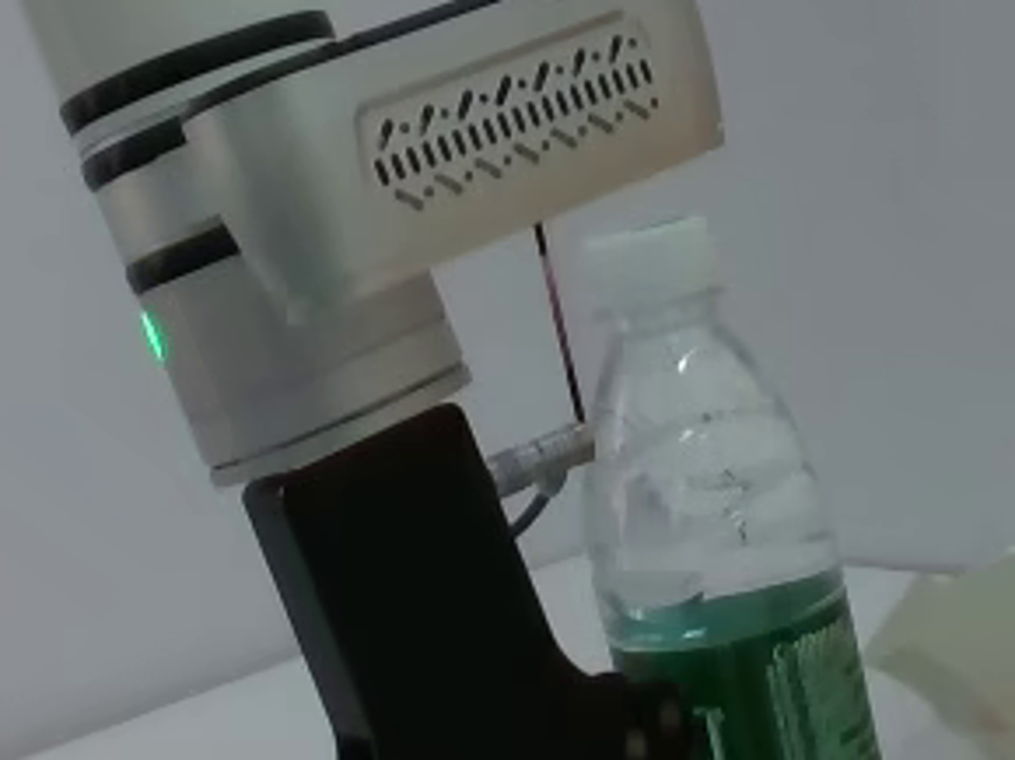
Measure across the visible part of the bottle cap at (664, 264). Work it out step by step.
True span ≈ 3.1 cm
Opposite edges: (590, 279), (717, 254)
Span in pixels = √((717 - 590)² + (279 - 254)²) = 129 px
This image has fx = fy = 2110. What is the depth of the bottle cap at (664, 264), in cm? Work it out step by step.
Distance from the camera = focal length · true span / span in pixels = 2110 · 3.1 / 129 = 50.7 cm
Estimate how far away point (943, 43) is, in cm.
78.2
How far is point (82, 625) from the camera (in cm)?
89.0
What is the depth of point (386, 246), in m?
0.388
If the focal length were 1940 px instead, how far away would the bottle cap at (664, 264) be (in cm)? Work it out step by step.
Distance from the camera = focal length · true span / span in pixels = 1940 · 3.1 / 129 = 46.6 cm
